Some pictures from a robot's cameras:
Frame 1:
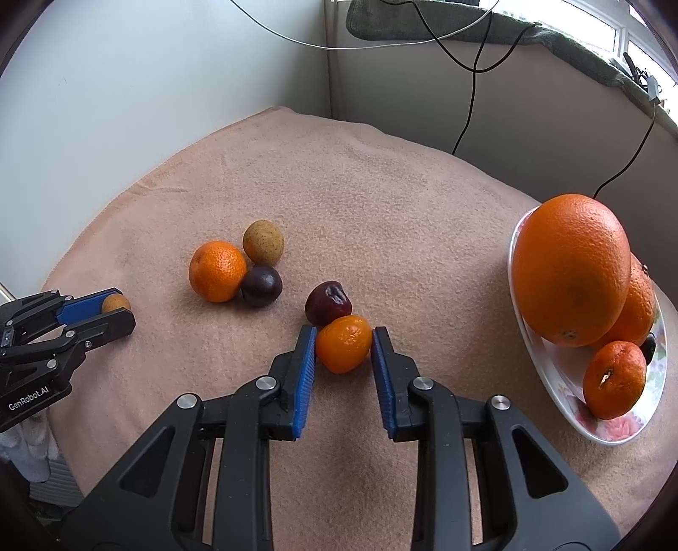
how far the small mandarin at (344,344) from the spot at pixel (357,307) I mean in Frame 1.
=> 36mm.
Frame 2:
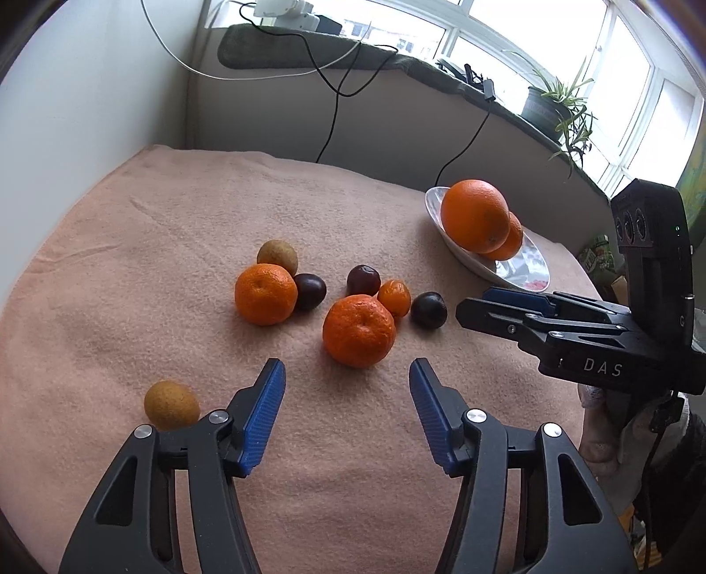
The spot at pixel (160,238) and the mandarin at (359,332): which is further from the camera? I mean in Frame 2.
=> The spot at pixel (160,238).
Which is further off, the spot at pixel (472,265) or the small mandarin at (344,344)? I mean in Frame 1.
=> The spot at pixel (472,265).
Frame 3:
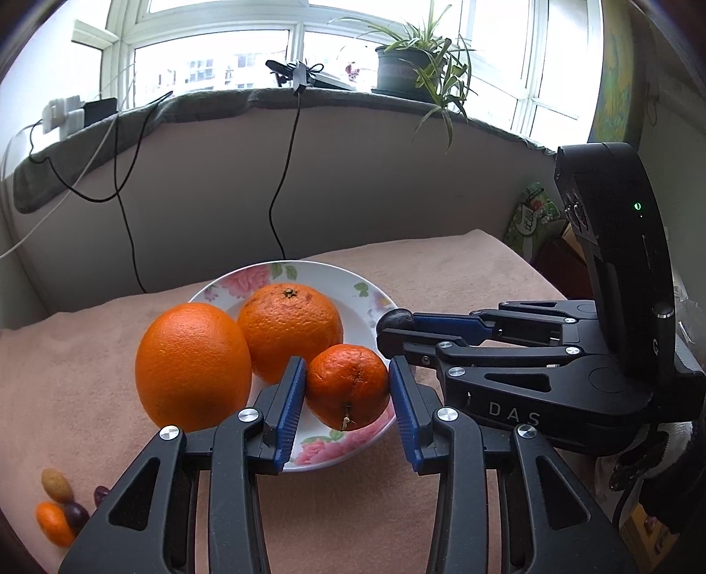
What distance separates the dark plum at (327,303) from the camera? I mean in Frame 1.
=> 129mm.
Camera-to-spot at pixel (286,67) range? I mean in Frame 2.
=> 317mm.
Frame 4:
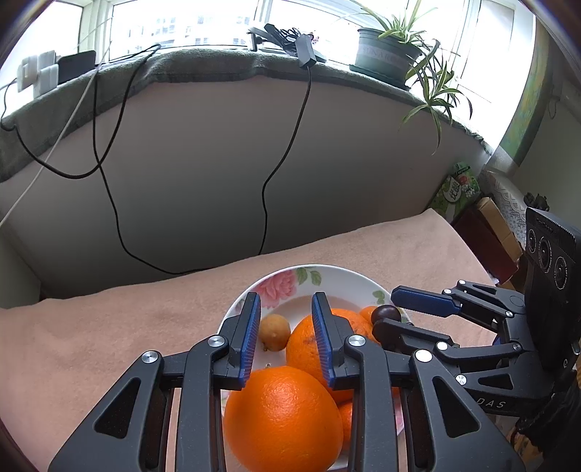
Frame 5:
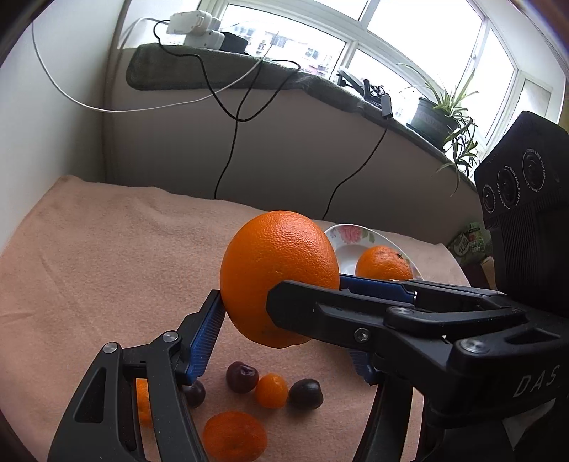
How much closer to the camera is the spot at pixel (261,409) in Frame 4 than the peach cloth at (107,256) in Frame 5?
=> 84mm.
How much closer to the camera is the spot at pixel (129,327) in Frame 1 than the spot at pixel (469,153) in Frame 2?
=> 327mm.
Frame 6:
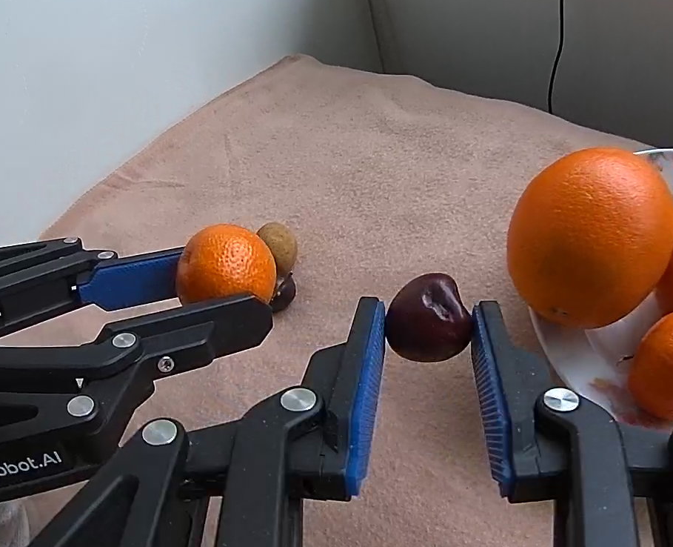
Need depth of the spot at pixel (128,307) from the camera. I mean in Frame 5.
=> 144mm.
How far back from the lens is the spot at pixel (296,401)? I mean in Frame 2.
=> 132mm.
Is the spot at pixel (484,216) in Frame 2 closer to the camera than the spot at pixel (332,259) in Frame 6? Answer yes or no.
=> Yes.
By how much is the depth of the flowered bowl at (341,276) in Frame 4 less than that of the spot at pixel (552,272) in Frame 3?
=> 428mm.
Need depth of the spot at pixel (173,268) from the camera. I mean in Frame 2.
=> 162mm.
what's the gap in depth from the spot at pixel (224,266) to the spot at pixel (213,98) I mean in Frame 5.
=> 192mm.
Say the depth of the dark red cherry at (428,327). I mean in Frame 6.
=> 113mm.
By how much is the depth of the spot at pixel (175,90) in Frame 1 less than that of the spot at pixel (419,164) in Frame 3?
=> 239mm.
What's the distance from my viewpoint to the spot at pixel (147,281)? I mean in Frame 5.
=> 168mm.
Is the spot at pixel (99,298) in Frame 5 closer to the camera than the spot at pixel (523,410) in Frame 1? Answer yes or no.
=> No.
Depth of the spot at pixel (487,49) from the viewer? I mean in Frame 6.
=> 438mm.
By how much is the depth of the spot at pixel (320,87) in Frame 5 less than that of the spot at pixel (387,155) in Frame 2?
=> 143mm.
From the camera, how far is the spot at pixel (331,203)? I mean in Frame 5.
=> 482mm.
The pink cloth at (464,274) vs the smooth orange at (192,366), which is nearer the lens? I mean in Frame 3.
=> The smooth orange.
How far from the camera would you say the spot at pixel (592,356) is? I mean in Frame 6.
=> 164mm.
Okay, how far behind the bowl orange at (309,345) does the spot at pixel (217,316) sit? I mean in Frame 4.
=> 54mm.
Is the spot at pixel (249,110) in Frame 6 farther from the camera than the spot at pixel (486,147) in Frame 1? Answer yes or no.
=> Yes.
